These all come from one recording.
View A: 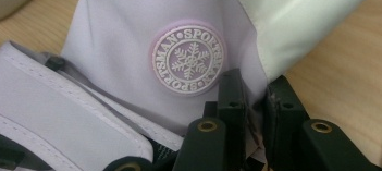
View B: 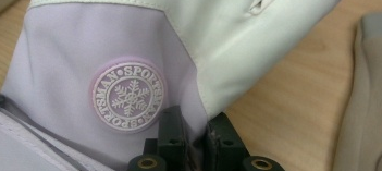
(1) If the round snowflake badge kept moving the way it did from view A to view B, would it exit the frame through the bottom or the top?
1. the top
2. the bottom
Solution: 2
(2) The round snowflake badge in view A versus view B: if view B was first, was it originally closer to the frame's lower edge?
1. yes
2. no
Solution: 1
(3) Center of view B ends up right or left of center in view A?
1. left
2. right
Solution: 2
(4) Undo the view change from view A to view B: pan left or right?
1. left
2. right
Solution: 1
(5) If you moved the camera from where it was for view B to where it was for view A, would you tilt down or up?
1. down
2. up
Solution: 1
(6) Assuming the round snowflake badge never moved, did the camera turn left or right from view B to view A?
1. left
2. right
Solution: 1
